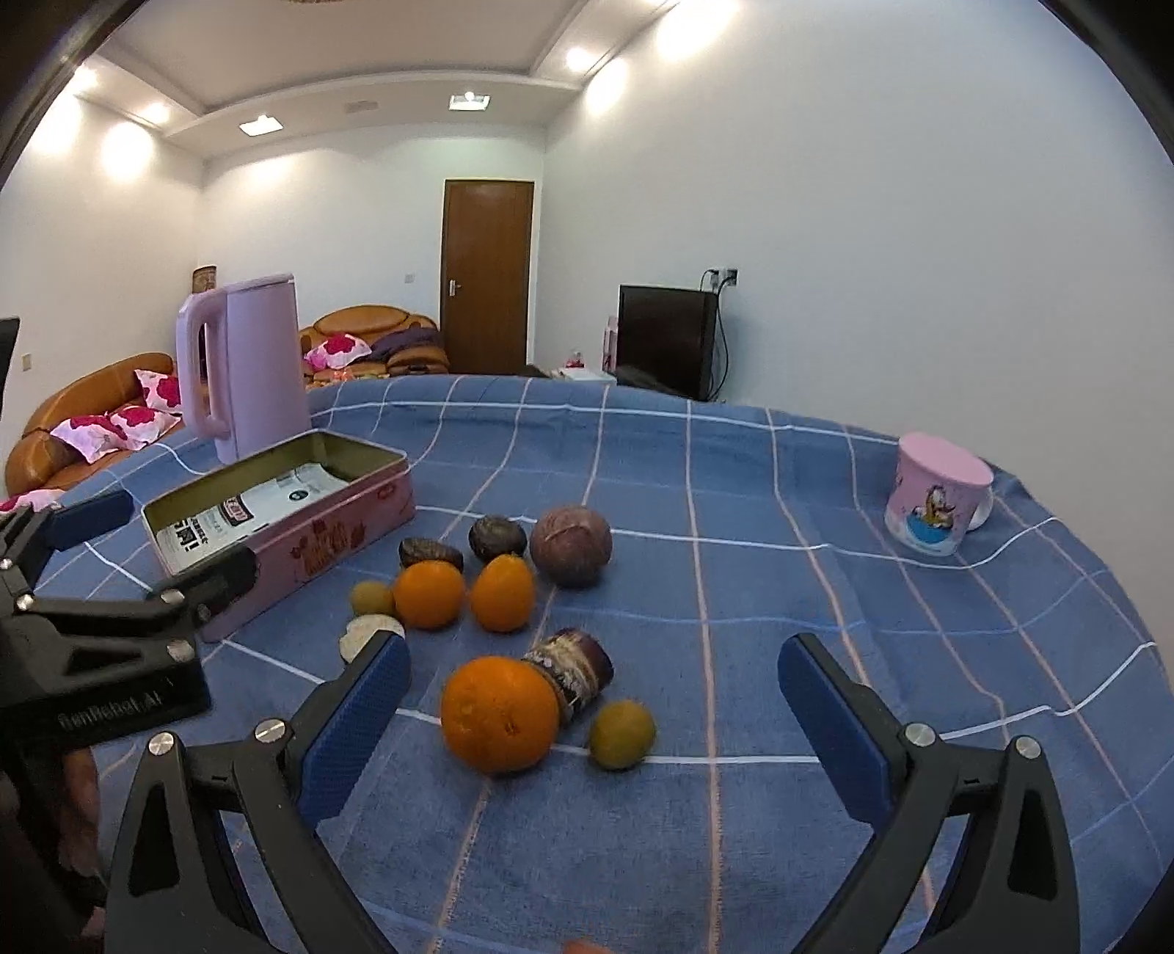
If the dark brown round fruit @ [572, 538] and the television swapped places, would the dark brown round fruit @ [572, 538] look bigger to the camera afterward?
No.
If a plate must go to the left of both the pink kettle and the dark brown round fruit @ [572, 538] in the image, which one must it go beside, the dark brown round fruit @ [572, 538] or the pink kettle?
The pink kettle.
If you crop this photo a little at a time from the bottom edge, which of the pink cartoon cup or the television gets cut off first?
The pink cartoon cup.
Suppose a person claims the big orange @ [499, 707] is farther from the lens than the pink cartoon cup. Is that person wrong or right?
Wrong.
If the camera were centred on the pink kettle and should pan to centre the big orange @ [499, 707], which pan direction would be an error, left or right?
Left.
With the photo rotated by two full turns, is the big orange @ [499, 707] to the left or right of the pink cartoon cup?
Left.
